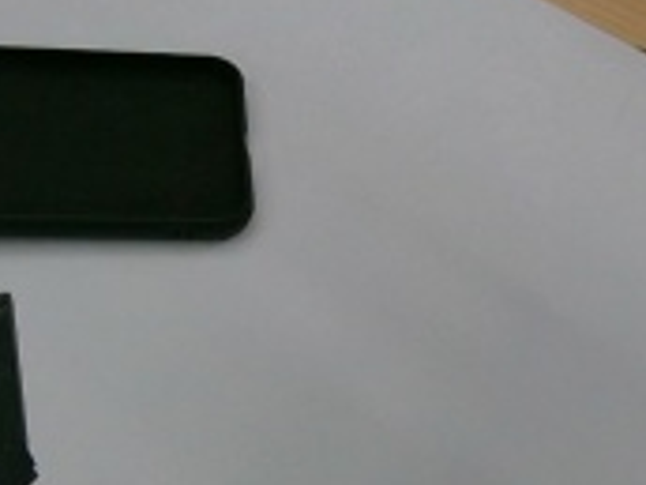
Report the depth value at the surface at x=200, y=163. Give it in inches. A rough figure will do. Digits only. 11
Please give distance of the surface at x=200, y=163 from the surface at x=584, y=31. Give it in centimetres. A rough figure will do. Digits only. 18
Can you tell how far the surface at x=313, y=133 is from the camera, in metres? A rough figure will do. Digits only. 0.30
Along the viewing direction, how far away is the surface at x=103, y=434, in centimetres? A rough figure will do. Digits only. 22
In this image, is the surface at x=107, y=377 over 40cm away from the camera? No.
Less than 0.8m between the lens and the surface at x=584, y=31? Yes.
